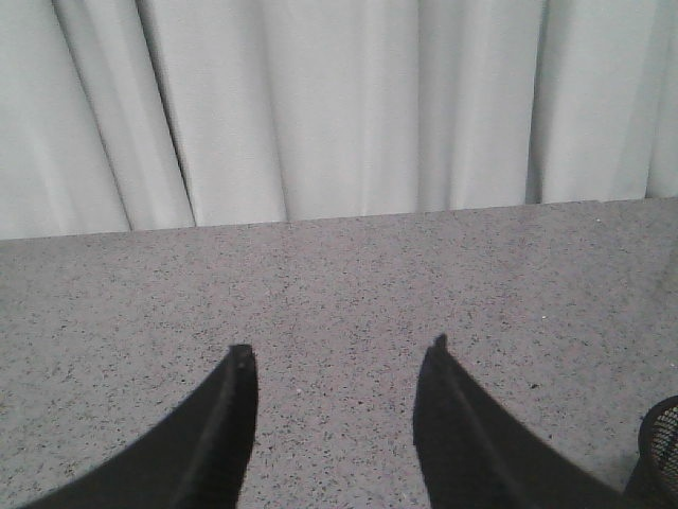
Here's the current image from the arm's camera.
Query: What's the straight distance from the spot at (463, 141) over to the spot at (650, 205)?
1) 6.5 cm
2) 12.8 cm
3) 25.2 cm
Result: 3)
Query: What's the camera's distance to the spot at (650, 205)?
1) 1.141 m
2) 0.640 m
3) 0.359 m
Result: 2)
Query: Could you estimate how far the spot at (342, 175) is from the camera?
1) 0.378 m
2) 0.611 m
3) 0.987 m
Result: 2)
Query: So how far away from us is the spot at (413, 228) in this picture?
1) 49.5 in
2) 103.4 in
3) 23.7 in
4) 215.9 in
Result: 3)
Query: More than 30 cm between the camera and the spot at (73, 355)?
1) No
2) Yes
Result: 2)
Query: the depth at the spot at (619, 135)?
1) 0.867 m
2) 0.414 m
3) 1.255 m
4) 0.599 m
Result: 4)
